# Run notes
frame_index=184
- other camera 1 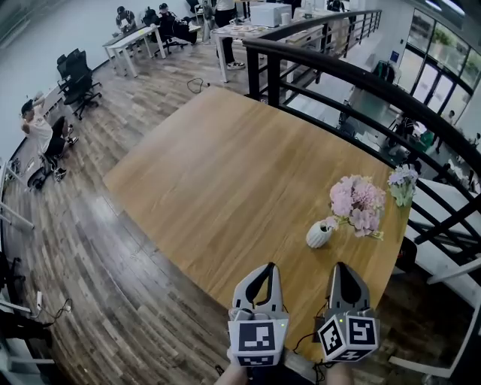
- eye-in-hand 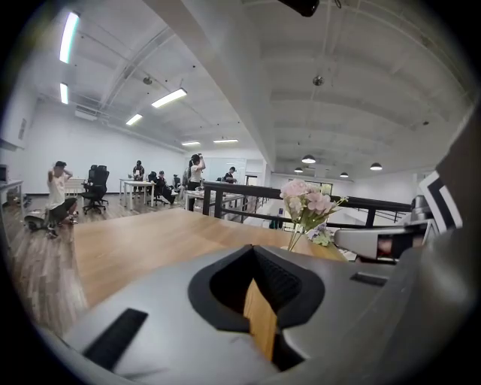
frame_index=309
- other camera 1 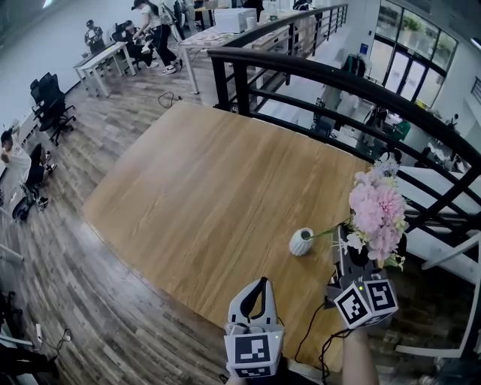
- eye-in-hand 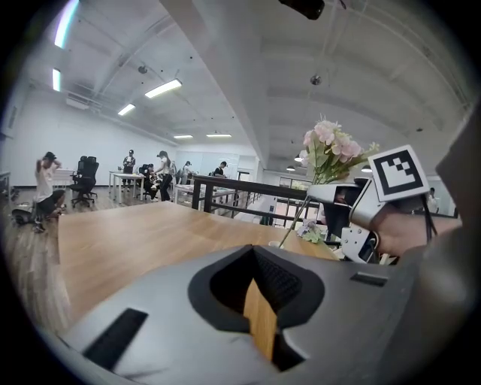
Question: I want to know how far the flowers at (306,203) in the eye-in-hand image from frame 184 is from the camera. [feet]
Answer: 0.8 feet.

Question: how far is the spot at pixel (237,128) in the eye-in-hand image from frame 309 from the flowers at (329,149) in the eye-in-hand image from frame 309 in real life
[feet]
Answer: 17.6 feet.

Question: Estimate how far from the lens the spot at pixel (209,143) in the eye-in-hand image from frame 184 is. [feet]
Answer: 16.6 feet.

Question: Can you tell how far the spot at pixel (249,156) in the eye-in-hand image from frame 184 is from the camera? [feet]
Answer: 15.9 feet.

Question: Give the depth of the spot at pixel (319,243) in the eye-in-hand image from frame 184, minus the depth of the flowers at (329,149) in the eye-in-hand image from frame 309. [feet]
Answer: 1.1 feet.

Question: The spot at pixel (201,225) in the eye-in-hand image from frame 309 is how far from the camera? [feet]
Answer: 1.9 feet.

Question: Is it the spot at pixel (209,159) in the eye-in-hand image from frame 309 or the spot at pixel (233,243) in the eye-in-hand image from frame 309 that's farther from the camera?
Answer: The spot at pixel (209,159) in the eye-in-hand image from frame 309.

